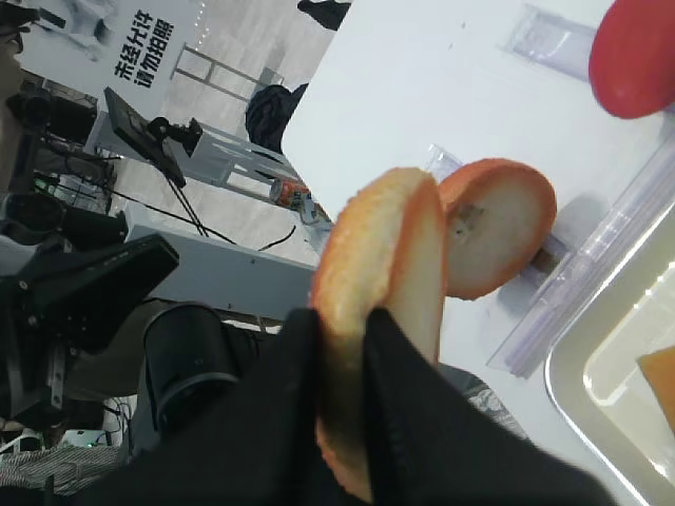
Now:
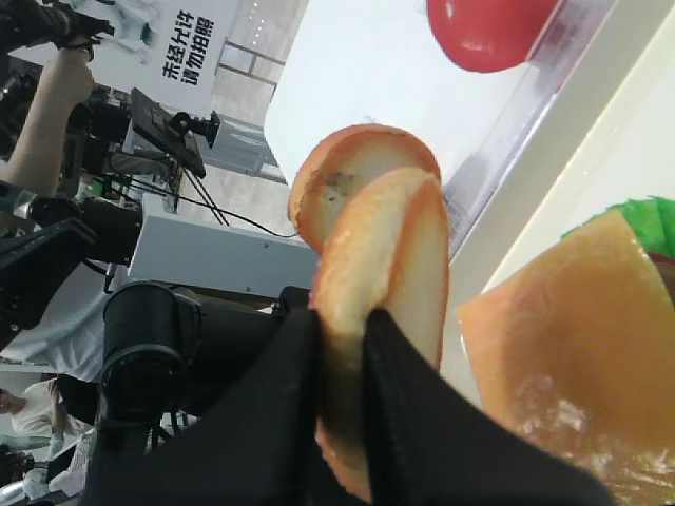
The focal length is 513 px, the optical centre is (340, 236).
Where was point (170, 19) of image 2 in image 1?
[127, 18]
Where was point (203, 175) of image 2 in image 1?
[182, 184]
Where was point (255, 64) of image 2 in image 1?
[213, 72]
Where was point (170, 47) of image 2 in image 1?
[125, 47]
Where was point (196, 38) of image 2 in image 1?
[154, 40]
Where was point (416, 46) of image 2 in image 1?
[495, 81]
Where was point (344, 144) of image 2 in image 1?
[482, 178]
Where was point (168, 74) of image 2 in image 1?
[120, 74]
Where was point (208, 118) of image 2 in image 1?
[187, 125]
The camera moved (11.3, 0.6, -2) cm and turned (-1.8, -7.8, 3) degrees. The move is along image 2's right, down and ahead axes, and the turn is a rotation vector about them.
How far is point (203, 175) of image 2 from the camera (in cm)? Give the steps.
In image 1: (182, 184)
Lens distortion: small
With the camera's turn undone = (182, 184) rotated by (1.8, 7.8, -3) degrees = (253, 176)
Parallax in x = 253 - 203 = 50 px
Pixels from centre = 253 - 340 = -87 px
Depth = (focal length * move right - pixels from centre * move ahead) / parallax = (513 * 11.3 - (-87) * (-2)) / 50 = (5796.9 - 174) / 50 = 5622.9 / 50 = 112.5 cm
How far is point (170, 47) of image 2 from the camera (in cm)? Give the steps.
In image 1: (125, 47)
Lens distortion: small
With the camera's turn undone = (125, 47) rotated by (1.8, 7.8, -3) degrees = (192, 47)
Parallax in x = 192 - 170 = 22 px
Pixels from centre = 192 - 340 = -148 px
Depth = (focal length * move right - pixels from centre * move ahead) / parallax = (513 * 11.3 - (-148) * (-2)) / 22 = (5796.9 - 296) / 22 = 5500.9 / 22 = 250.0 cm
